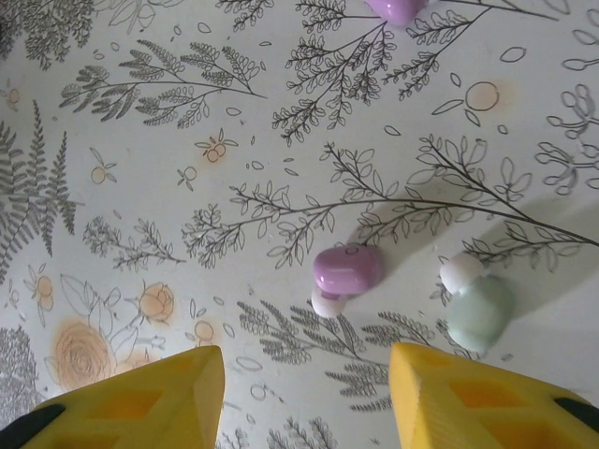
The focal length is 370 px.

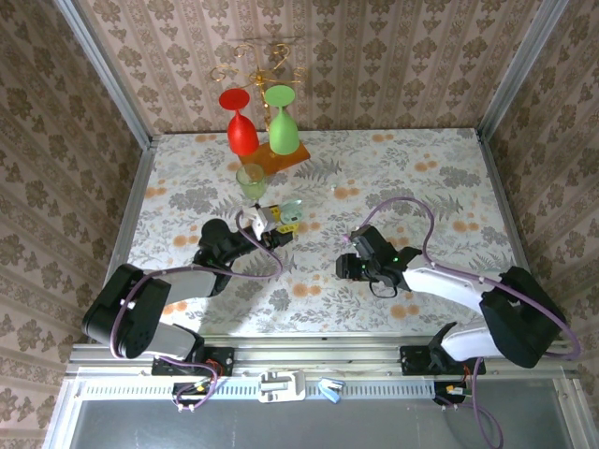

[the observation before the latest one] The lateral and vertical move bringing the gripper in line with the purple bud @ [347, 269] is 13 mm to the right and 12 mm up.
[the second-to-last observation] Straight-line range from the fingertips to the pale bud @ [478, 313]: 56 mm.
